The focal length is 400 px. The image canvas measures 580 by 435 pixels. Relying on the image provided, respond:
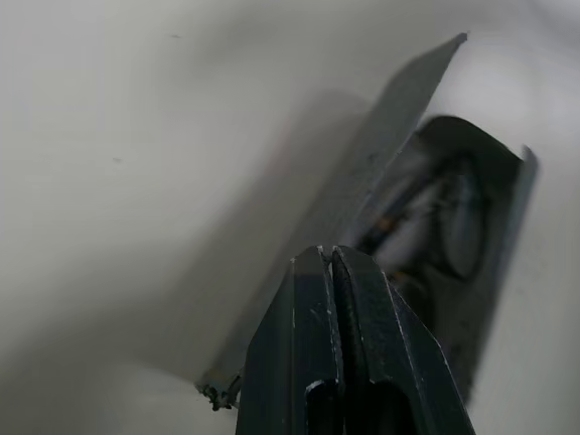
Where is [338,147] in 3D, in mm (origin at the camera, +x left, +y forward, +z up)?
(-22, 179, 31)

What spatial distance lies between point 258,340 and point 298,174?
109 mm

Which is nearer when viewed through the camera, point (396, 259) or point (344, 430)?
point (344, 430)

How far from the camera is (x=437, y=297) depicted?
15.2 centimetres

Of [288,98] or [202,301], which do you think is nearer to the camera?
[202,301]

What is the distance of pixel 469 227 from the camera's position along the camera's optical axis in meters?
0.17

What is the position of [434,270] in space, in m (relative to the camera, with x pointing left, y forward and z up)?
(-0.058, 0.159, -0.021)

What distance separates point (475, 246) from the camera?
0.525 feet

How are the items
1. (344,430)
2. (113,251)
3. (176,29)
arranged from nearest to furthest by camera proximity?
(344,430) → (113,251) → (176,29)

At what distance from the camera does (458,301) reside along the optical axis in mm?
149

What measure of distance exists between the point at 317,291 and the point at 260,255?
0.260 ft

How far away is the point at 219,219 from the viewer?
149 mm

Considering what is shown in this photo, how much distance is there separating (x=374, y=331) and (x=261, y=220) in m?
0.10

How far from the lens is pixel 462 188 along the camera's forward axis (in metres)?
0.17

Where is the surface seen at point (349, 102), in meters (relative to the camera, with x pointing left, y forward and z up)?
(-0.028, 0.188, 0.054)

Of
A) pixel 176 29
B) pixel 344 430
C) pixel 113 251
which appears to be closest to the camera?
pixel 344 430

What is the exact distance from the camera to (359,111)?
0.619ft

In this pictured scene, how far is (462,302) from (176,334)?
0.10 meters

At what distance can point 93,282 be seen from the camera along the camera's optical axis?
0.421 feet

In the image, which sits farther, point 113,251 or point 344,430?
point 113,251

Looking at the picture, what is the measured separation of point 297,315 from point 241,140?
11.1 centimetres

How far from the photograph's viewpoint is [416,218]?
0.17 metres

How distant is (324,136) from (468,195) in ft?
0.22
